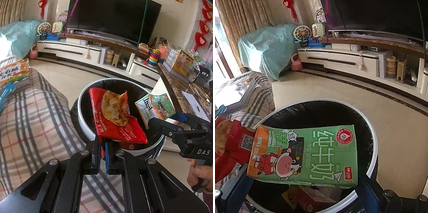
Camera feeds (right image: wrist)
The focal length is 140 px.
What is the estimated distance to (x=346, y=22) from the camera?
49.01 inches

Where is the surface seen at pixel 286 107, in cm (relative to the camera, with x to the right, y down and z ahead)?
(-6.4, 0.1, 24.8)

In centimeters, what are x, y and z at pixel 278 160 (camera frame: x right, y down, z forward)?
(-3.2, 4.0, 9.3)

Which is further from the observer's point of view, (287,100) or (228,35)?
(228,35)

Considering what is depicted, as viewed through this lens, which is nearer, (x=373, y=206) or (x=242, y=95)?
(x=373, y=206)

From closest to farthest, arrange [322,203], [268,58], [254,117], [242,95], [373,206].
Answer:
[373,206] → [322,203] → [254,117] → [242,95] → [268,58]

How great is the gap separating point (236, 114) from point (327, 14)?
1366mm

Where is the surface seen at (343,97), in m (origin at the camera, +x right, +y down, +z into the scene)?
(0.196, -0.082, 1.186)

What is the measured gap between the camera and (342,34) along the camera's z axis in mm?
1363

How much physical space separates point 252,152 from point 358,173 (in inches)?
3.35

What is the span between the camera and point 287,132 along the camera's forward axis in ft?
0.352

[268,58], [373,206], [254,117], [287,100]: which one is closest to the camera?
[373,206]

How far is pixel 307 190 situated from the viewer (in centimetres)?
20.5

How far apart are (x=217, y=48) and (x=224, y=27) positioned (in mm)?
439

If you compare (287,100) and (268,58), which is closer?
(287,100)

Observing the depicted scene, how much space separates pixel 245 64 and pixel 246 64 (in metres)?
0.027

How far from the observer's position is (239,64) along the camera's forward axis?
2.131 m

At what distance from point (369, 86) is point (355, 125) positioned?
1.137 m

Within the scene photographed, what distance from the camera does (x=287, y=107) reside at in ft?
0.816

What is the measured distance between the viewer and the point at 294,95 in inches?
53.83

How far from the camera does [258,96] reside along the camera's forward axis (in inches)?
15.15

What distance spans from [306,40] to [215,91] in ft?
4.825

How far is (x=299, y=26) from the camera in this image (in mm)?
1626
